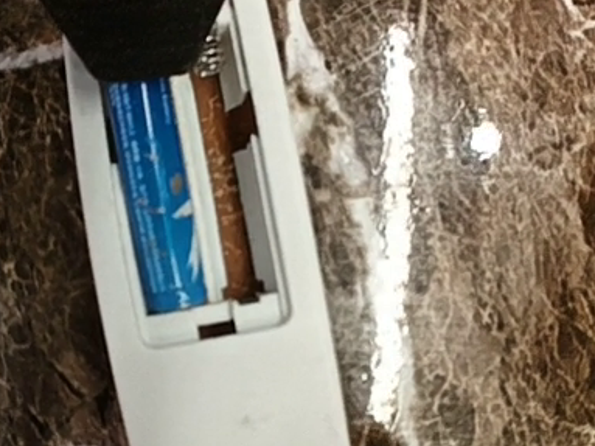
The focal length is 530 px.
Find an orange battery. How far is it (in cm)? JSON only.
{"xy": [224, 191], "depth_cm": 8.7}
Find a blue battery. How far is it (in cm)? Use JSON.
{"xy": [154, 202], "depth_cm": 8.1}
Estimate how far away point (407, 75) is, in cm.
10.7
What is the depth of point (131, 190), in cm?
8.1
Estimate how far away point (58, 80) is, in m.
0.101
